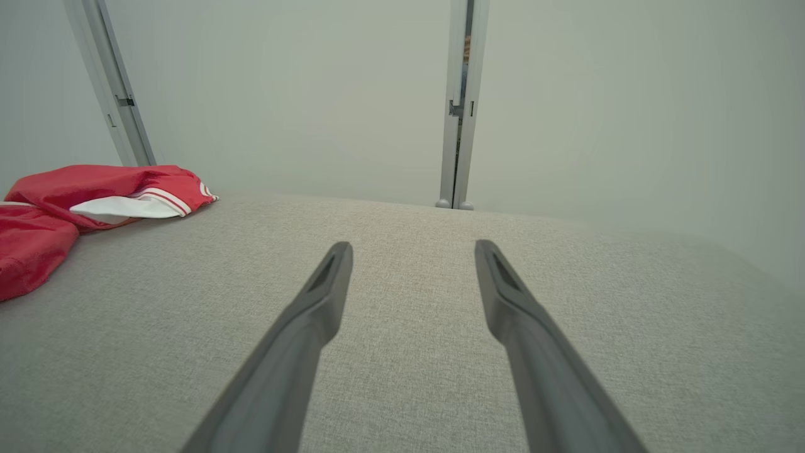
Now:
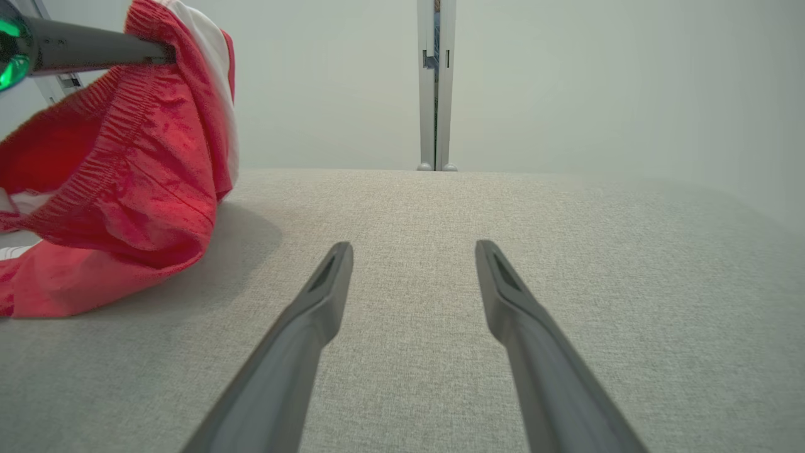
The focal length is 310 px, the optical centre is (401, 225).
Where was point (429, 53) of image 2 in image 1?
[455, 102]
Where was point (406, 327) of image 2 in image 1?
[436, 345]
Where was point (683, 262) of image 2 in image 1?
[681, 308]
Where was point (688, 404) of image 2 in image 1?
[678, 427]
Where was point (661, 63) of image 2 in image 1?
[669, 124]
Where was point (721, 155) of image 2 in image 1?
[727, 211]
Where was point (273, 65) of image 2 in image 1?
[312, 102]
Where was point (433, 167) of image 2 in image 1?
[450, 205]
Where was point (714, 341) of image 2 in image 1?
[703, 377]
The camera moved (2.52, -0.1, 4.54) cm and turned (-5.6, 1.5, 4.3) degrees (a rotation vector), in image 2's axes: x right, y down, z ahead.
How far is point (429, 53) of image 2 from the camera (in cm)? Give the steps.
Match in image 1: (455, 102)
Lens distortion: small
Without the rotation = (455, 102) rotated by (5.6, -1.5, -4.3) degrees = (438, 62)
Shift in x = 438 - 429 = 9 px, too small to triangulate
Estimated depth ~ 68.4 cm
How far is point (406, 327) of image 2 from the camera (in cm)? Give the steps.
Match in image 1: (436, 345)
Lens distortion: small
Without the rotation = (436, 345) rotated by (5.6, -1.5, -4.3) degrees = (434, 309)
Shift in x = 434 - 406 = 28 px
Pixels from centre = 434 - 401 = 33 px
Depth = (focal length * move right - pixels from centre * move ahead) / shift = (310 * 2.52 - 33 * 4.54) / 28 = (781.2 - 149.82) / 28 = 631.38 / 28 = 22.5 cm
